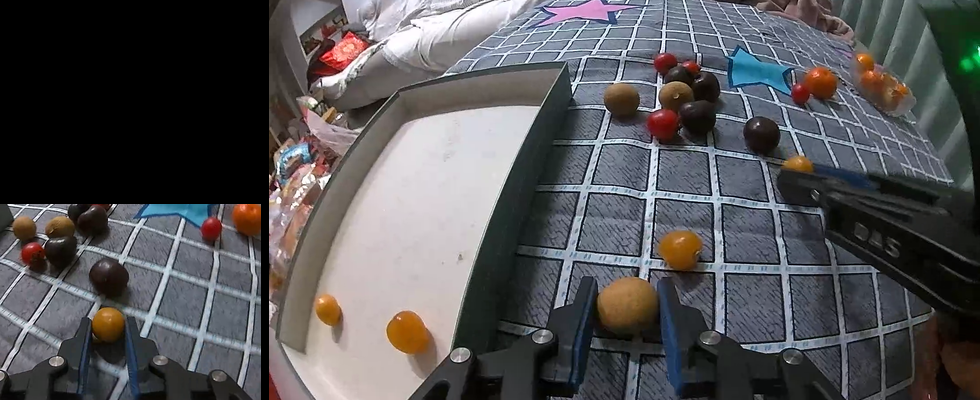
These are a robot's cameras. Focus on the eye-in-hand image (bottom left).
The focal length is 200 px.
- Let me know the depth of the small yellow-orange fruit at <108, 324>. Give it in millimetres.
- 112 millimetres.
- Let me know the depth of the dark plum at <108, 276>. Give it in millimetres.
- 137 millimetres.
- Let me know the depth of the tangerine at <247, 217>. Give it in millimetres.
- 153 millimetres.
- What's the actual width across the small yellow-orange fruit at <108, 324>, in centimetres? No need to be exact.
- 2 centimetres.
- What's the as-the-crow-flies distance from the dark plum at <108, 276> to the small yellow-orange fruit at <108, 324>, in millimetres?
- 37 millimetres.
